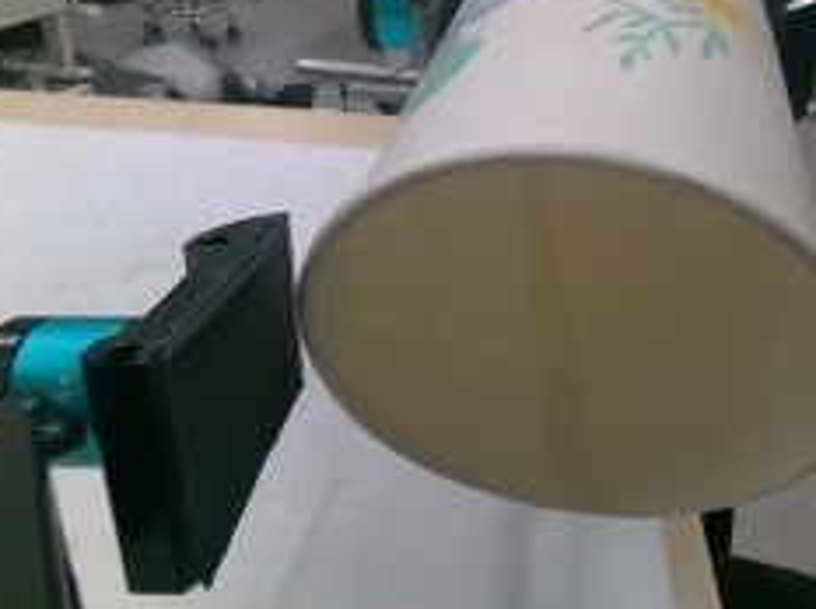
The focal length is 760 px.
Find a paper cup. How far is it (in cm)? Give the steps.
Location: (583, 320)
Opposite edges: (302, 306), (797, 151)
Apparent size = sqrt((797 - 302)^2 + (306 - 151)^2) = 519 px
Real size: about 6.3 cm
Distance = focal length * real size / apparent size = 760 * 6.3 / 519 = 9.2 cm
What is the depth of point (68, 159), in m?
0.436
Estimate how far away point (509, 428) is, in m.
0.106
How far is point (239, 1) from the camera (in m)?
3.682
